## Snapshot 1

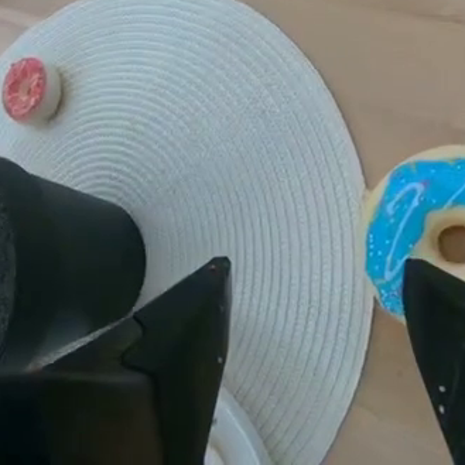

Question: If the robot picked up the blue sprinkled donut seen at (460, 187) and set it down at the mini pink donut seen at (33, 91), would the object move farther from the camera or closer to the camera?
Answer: farther

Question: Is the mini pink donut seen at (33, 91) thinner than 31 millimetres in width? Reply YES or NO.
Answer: NO

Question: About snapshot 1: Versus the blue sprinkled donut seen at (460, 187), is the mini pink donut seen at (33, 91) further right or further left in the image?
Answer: left

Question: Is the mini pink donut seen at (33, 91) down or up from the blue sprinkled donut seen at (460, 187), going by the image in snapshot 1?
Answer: up

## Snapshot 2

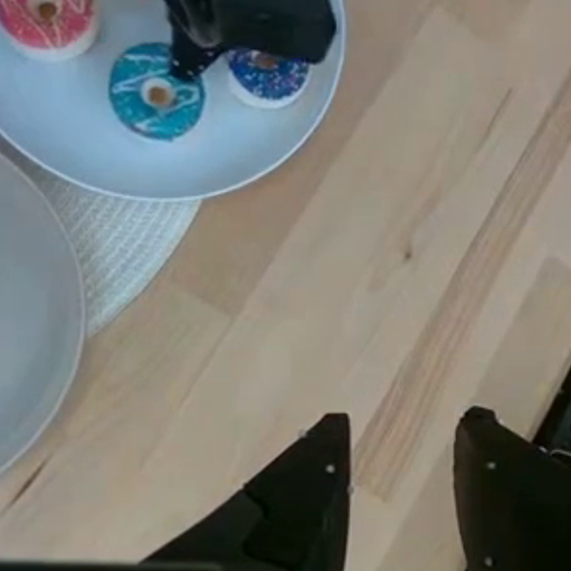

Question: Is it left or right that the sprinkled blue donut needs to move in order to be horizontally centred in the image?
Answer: right

